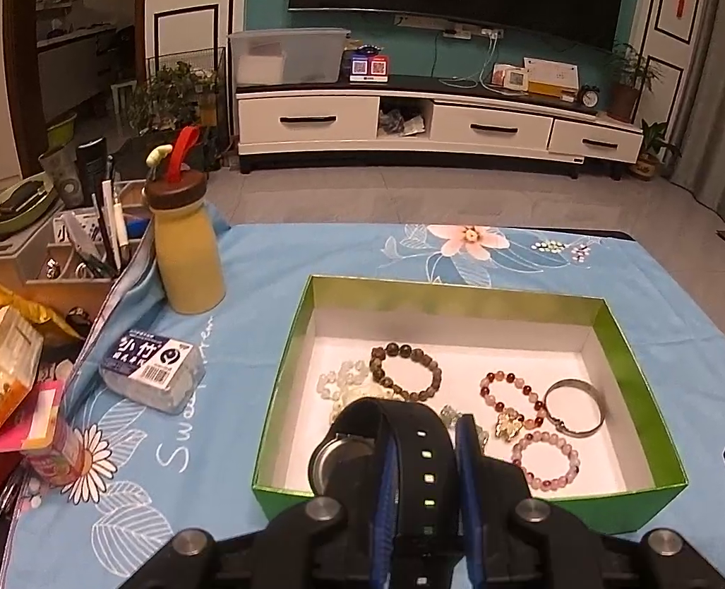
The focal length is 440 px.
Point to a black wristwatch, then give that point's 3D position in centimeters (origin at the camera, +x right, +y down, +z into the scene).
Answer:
(415,476), at (1.2, 4.5, 10.1)

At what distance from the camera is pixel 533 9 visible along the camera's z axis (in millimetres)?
1681

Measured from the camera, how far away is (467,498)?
0.083 meters

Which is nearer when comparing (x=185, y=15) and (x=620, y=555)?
(x=620, y=555)

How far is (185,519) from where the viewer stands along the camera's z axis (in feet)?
0.867

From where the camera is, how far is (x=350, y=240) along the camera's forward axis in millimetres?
560

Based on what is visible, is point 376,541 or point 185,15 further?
point 185,15

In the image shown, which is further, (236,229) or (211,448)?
(236,229)

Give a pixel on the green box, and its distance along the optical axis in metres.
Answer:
(637, 397), 0.283 metres

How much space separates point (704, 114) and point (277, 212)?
2526 mm

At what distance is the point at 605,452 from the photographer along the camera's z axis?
305mm

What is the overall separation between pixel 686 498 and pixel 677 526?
32mm

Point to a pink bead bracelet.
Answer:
(546, 462)

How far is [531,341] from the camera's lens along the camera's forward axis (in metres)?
0.397

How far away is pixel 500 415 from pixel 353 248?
0.948 feet

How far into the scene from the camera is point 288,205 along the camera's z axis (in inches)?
64.31

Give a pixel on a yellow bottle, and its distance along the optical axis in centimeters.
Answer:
(189,250), 40.8 centimeters

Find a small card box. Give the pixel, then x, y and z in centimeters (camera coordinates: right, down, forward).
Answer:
(154,359), at (-18.3, 5.4, 34.4)

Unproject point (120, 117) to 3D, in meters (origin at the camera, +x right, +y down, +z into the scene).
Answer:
(-1.949, -1.385, 2.833)

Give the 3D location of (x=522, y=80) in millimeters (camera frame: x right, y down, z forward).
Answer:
(767, -1100, 1897)

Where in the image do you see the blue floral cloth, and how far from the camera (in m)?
[200, 448], 0.314 m

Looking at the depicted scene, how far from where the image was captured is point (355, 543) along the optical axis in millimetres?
72

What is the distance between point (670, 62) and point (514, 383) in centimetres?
269.9
